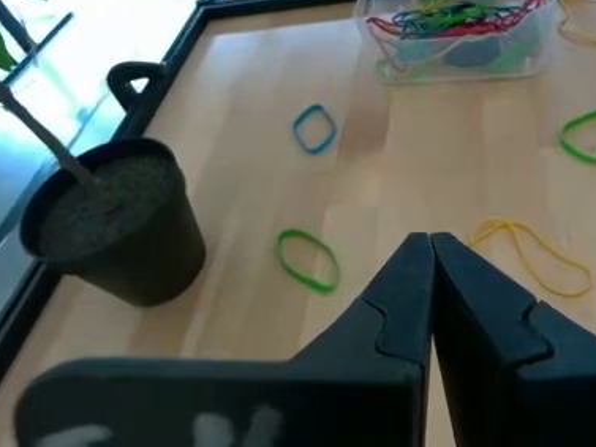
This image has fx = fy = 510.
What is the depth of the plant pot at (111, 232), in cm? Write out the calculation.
Actual size ≈ 13.6 cm
Opposite edges: (47, 179), (205, 249)
Size in the image = √((205 - 47)² + (249 - 179)²) = 173 px
Depth = focal length × actual size / size in the image = 510 × 13.6 / 173 = 40.1 cm
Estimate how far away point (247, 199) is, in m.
0.484
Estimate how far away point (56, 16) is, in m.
3.161
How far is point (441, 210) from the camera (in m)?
0.430
